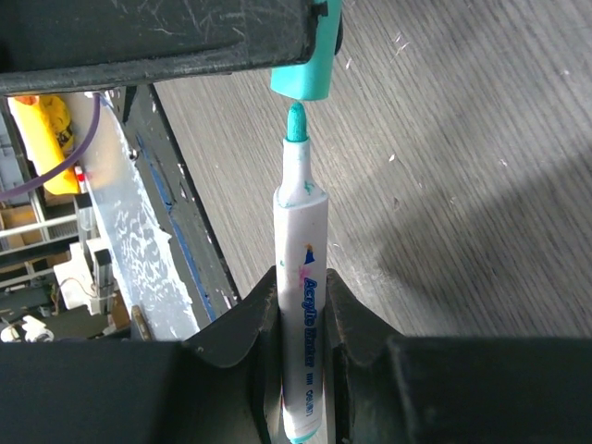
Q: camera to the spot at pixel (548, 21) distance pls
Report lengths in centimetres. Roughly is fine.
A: 8 cm
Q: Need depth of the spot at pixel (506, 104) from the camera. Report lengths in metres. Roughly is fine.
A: 0.09 m
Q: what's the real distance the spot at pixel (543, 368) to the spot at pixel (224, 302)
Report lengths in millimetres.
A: 282 mm
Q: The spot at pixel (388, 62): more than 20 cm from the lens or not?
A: No
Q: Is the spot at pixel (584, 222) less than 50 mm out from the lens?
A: No
